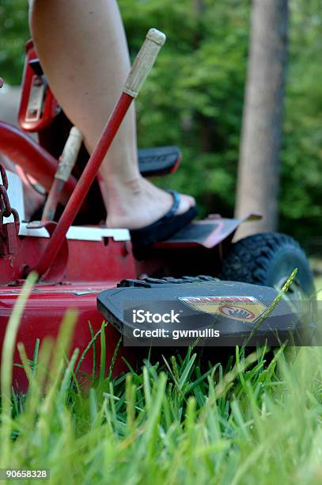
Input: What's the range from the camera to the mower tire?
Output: 9.1 feet.
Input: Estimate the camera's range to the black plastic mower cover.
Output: 6.7 feet.
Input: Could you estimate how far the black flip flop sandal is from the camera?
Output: 9.0 feet.
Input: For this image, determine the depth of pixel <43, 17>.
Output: 8.3 feet.
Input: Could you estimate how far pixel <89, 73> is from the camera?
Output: 8.4 feet.
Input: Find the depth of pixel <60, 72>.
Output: 8.5 feet.
